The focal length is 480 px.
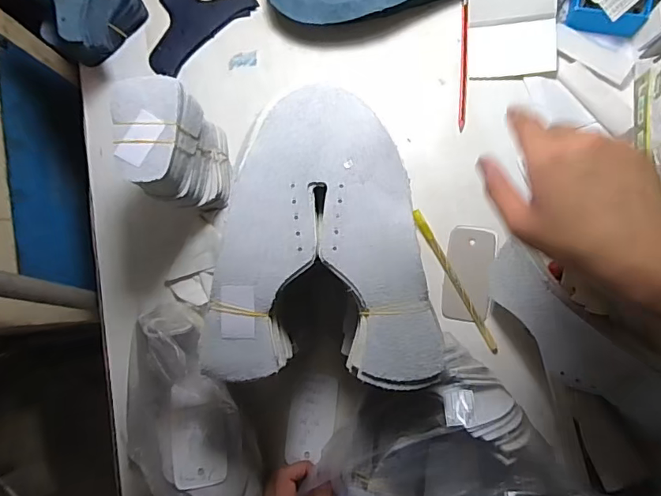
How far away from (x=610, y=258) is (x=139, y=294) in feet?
1.649

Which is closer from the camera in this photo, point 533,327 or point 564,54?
point 533,327

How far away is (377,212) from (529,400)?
0.280 m

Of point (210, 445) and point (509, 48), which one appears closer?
point (210, 445)

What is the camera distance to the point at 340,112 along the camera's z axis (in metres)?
0.431

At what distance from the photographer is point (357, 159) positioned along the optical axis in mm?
419

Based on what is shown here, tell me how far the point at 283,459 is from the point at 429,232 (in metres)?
0.309

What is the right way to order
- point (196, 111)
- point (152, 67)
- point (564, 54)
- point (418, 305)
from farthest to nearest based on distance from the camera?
point (152, 67)
point (564, 54)
point (196, 111)
point (418, 305)

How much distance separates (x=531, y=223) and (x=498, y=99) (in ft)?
0.966

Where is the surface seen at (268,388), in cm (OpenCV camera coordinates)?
(-7.1, 16.1, 55.2)

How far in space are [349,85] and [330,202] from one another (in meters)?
0.234

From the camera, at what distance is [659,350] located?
0.416m

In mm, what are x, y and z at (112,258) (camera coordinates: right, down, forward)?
(-269, 13, 594)

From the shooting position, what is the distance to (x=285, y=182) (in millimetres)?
424

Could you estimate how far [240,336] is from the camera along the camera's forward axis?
410mm

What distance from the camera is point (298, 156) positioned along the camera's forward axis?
428mm

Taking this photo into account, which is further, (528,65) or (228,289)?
(528,65)

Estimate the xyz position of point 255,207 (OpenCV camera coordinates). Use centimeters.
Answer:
(-6.6, -3.6, 42.2)

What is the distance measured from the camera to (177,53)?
611 millimetres

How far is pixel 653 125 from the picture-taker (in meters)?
0.433

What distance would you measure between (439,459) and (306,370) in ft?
0.561

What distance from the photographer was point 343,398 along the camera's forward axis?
21.51 inches

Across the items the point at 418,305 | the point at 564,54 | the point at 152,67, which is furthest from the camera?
the point at 152,67
